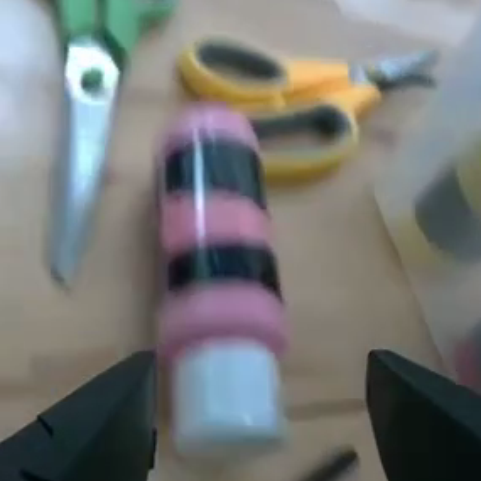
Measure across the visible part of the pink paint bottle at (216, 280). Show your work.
Physical span ≈ 2.8 cm
Endpoints: (165, 280), (278, 281)
Span in pixels = √((278 - 165)² + (281 - 280)²) = 113 px
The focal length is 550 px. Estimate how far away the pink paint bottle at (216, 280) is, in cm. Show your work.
Distance from the camera = focal length · physical span / span in pixels = 550 · 2.8 / 113 = 13.6 cm
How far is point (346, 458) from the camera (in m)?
0.157
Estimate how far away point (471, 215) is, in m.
0.184
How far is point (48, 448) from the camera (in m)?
0.066
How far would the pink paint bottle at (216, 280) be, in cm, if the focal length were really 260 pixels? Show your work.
Distance from the camera = focal length · physical span / span in pixels = 260 · 2.8 / 113 = 6.4 cm
